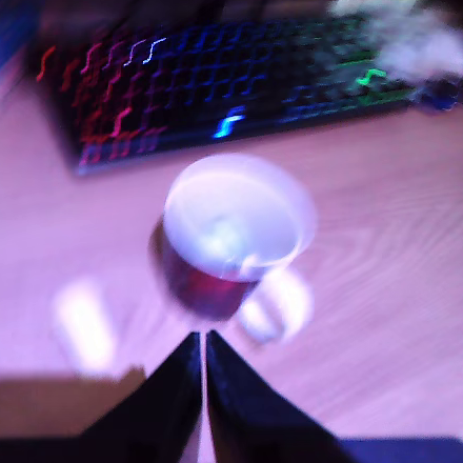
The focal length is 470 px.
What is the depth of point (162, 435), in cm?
7.7
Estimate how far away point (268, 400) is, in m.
0.089
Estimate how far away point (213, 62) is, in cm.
38.7
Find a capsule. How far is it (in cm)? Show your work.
Pixel: (85, 323)
Edges: (60, 336), (110, 318)
Apparent size = √((110 - 60)² + (336 - 318)²) = 53 px
Real size ≈ 3.0 cm
Depth = focal length × real size / apparent size = 470 × 3.0 / 53 = 26.6 cm
